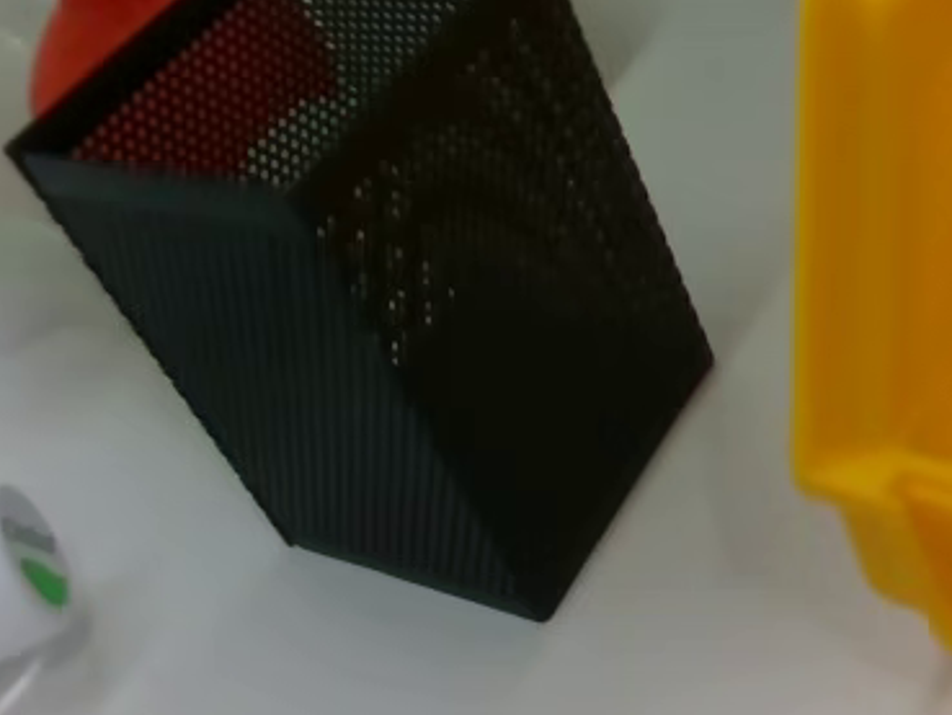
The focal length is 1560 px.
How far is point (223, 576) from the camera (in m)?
0.33
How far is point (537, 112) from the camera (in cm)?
27.3
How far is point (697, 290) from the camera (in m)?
0.35
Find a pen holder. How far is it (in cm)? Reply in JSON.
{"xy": [349, 187], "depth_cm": 24.0}
